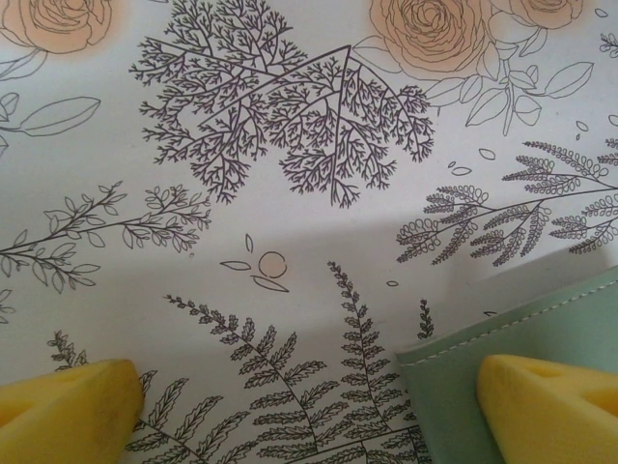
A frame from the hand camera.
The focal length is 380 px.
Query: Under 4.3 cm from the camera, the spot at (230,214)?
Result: no
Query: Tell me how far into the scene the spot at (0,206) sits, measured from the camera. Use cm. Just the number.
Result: 9.4
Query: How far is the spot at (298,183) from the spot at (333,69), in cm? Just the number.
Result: 3.6
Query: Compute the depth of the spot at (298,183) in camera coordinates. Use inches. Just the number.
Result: 4.1
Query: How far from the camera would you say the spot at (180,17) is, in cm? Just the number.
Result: 10.5
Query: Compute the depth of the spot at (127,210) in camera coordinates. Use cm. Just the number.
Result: 9.8
